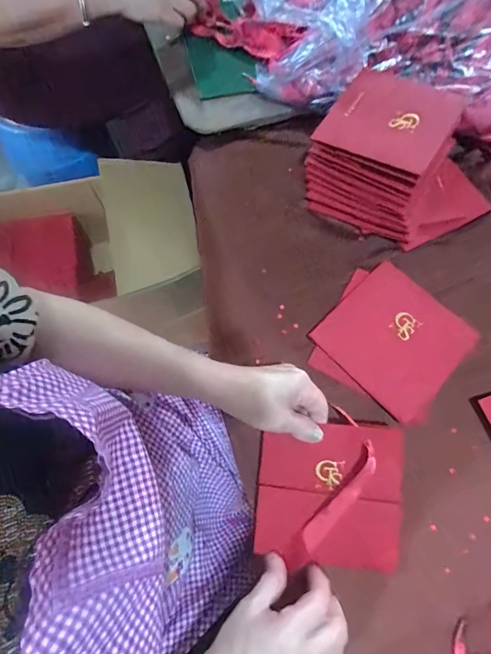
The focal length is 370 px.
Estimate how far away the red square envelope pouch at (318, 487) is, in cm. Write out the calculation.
Edges: (256, 497), (402, 497)
Actual size ≈ 14.6 cm
Apparent size = 402 − 256 = 146 px
Depth = focal length × actual size / apparent size = 370 × 14.6 / 146 = 37.0 cm
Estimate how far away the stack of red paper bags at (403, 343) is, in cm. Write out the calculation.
Edges: (334, 306), (441, 387)
Actual size ≈ 15.5 cm
Apparent size = √((441 − 334)² + (387 − 306)²) = 134 px
Depth = focal length × actual size / apparent size = 370 × 15.5 / 134 = 42.8 cm
